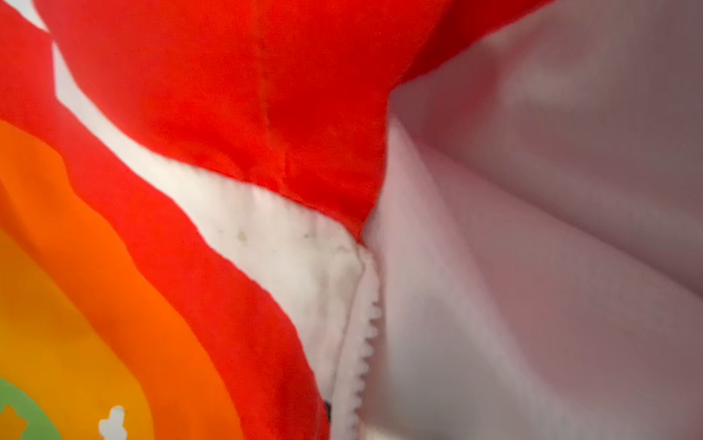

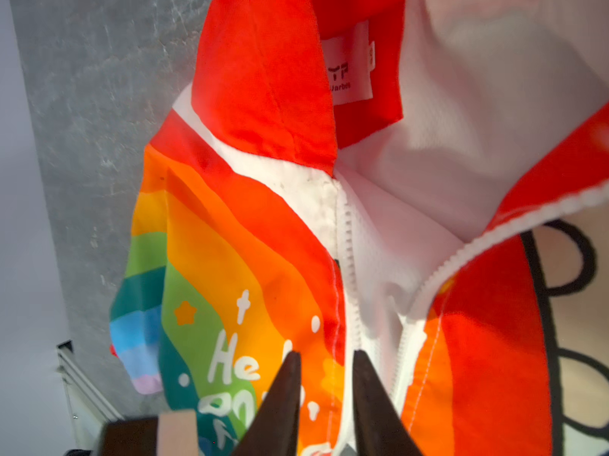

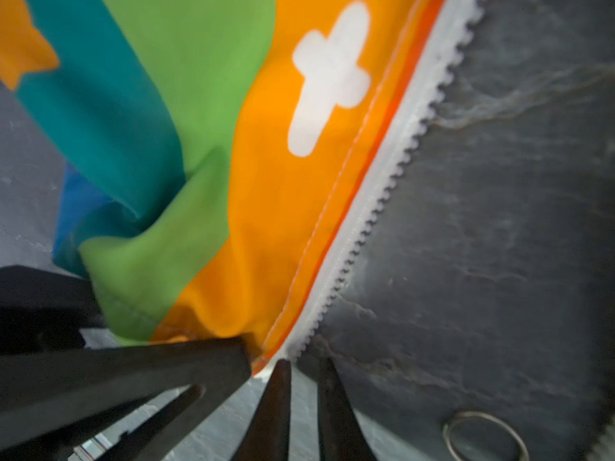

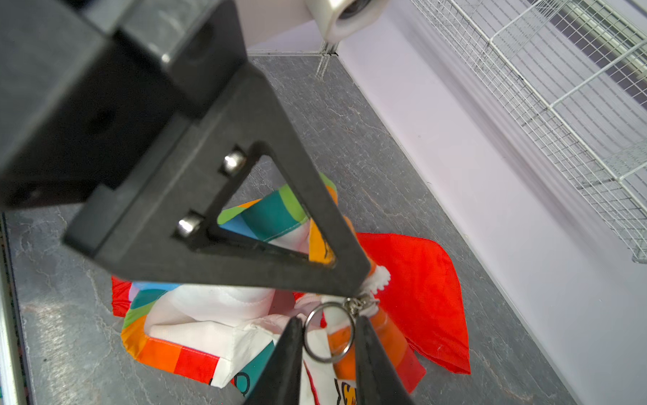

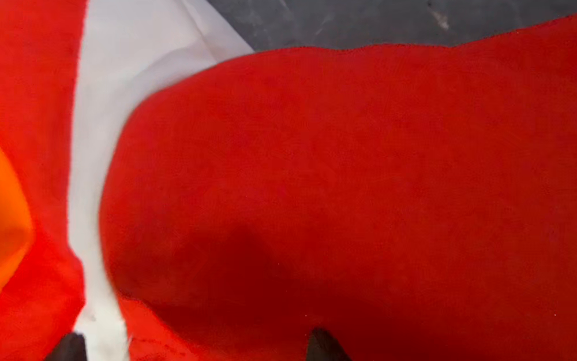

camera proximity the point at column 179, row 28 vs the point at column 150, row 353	the point at column 179, row 28
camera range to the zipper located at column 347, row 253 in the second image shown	12.2 centimetres
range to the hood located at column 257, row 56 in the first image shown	6.9 centimetres
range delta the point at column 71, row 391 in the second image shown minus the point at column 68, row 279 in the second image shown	10.9 centimetres
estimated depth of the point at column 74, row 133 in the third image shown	8.1 centimetres
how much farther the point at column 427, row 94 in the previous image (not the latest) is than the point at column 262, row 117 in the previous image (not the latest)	51.9 centimetres
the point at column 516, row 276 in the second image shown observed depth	8.8 centimetres
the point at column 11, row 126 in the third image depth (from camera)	14.7 centimetres
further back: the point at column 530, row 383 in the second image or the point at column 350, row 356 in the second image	the point at column 350, row 356 in the second image
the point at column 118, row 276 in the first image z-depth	12.0 centimetres
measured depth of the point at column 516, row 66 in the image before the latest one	43.5 centimetres
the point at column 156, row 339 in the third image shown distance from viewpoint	8.5 centimetres
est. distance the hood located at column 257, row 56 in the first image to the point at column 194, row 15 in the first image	1.2 centimetres
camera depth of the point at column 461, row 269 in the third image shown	7.1 centimetres
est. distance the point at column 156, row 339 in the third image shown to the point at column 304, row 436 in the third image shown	7.1 centimetres
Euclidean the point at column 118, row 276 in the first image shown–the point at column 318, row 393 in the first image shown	7.0 centimetres
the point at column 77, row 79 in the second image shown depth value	30.3 centimetres
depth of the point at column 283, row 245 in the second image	14.2 centimetres
